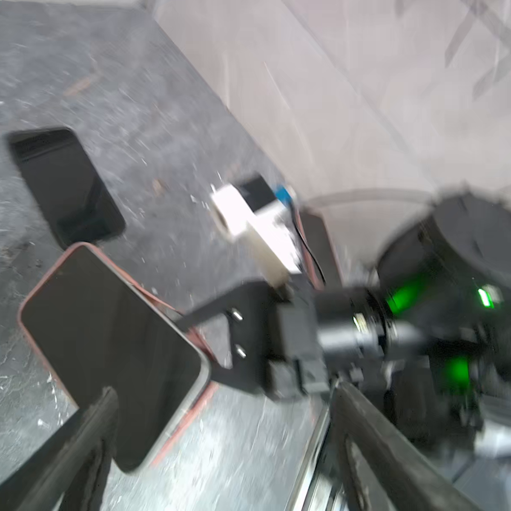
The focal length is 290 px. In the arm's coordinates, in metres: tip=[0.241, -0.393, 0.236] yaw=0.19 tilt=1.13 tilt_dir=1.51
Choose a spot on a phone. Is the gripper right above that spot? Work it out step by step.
Phone: at (105, 337)
Where the gripper would land: (149, 425)
Error right in the image ≈ -0.031 m
Error up in the image ≈ 0.044 m
Image right, in the arm's axes = (cos(yaw), sin(yaw)) = (cos(0.19), sin(0.19)) = (0.982, 0.189)
Image up, in the arm's axes = (-sin(yaw), cos(yaw)) = (-0.189, 0.982)
Move = error right × image right + error up × image up = -0.031 × (0.982, 0.189) + 0.044 × (-0.189, 0.982) = (-0.039, 0.037) m
Target = tip + move = (0.241, -0.393) + (-0.039, 0.037) = (0.202, -0.356) m
Length of the move = √((-0.039)² + 0.037²) = 0.054 m
Lined up (within 0.02 m)? 0.054 ≥ 0.02, so no
